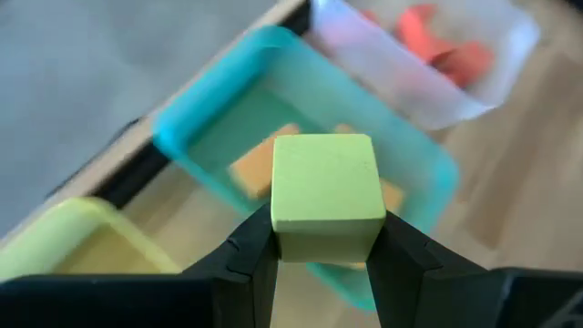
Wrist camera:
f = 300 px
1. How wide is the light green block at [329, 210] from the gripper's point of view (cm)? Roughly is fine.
roughly 3 cm
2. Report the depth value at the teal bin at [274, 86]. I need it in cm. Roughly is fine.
roughly 28 cm
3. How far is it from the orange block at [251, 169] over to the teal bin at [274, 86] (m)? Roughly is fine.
roughly 0.09 m
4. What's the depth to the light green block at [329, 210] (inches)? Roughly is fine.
roughly 3 in
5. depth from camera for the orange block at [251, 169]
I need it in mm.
roughly 222 mm
